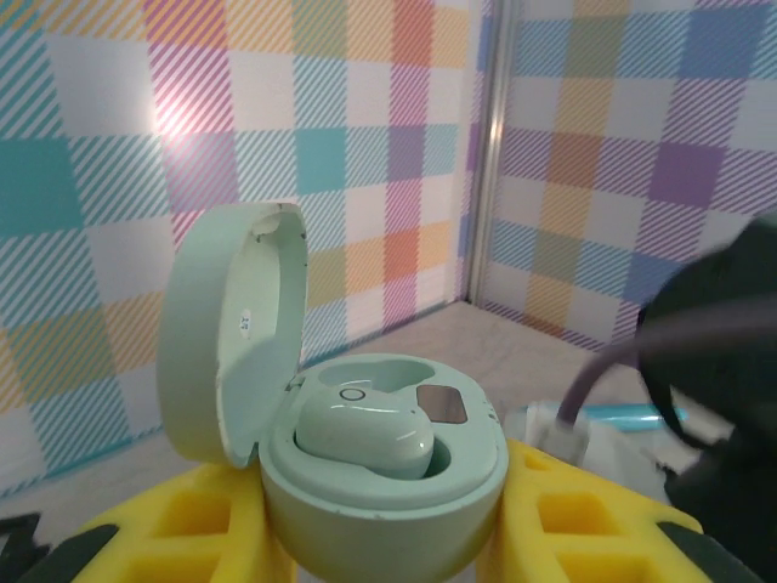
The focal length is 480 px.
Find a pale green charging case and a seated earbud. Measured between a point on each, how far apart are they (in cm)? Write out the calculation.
Pale green charging case: pixel (352, 522), depth: about 5.8 cm
Seated earbud: pixel (368, 428), depth: about 6.7 cm
Offset across the image: about 0.9 cm
Depth offset = 6.7 - 5.8 = 0.9 cm
Total distance = sqrt(offset across the image^2 + depth offset^2) = sqrt(0.9^2 + 0.9^2) = 1.3 cm
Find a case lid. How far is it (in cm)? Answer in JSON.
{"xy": [260, 258], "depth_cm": 9.1}
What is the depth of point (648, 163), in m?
0.74
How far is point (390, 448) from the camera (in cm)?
6.5
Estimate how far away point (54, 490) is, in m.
0.49
